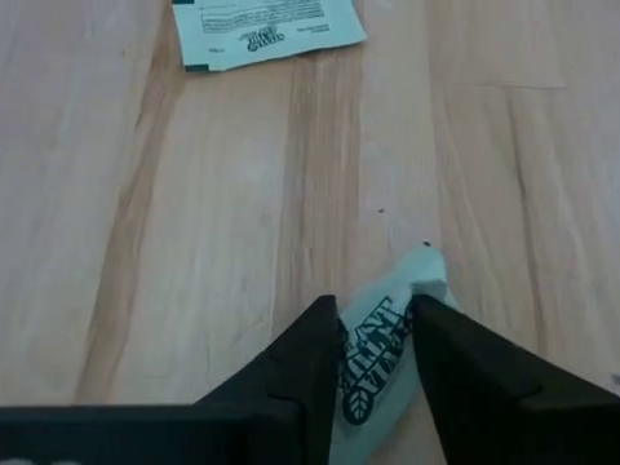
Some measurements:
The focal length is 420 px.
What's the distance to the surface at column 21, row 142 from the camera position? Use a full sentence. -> The surface at column 21, row 142 appears at a camera distance of 94 millimeters.
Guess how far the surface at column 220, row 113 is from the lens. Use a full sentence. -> Looking through the camera, the surface at column 220, row 113 is about 94 millimeters away.
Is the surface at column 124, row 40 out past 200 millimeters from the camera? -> no
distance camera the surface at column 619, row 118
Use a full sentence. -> The surface at column 619, row 118 sits 93 millimeters from the camera.
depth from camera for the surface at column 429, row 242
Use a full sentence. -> The surface at column 429, row 242 sits 85 millimeters from the camera.
